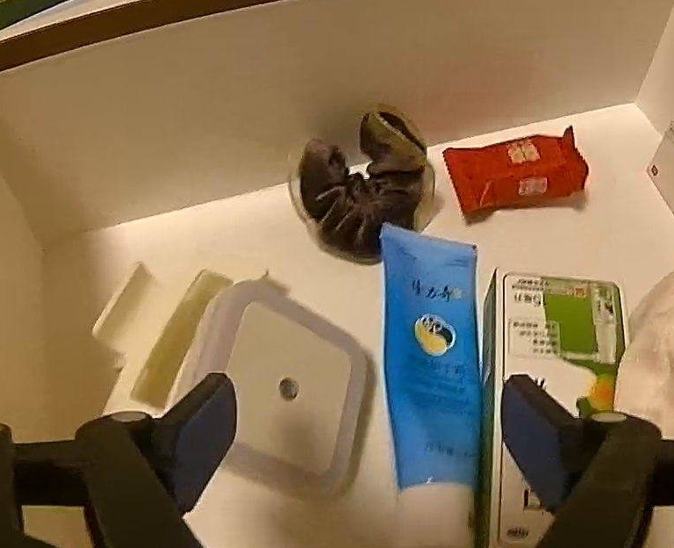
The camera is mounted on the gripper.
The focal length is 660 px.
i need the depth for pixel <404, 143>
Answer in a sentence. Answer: The depth is 0.28m.
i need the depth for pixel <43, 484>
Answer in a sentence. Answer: The depth is 0.09m.
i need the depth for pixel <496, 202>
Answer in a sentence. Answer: The depth is 0.30m.
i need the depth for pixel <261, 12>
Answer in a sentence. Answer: The depth is 0.23m.
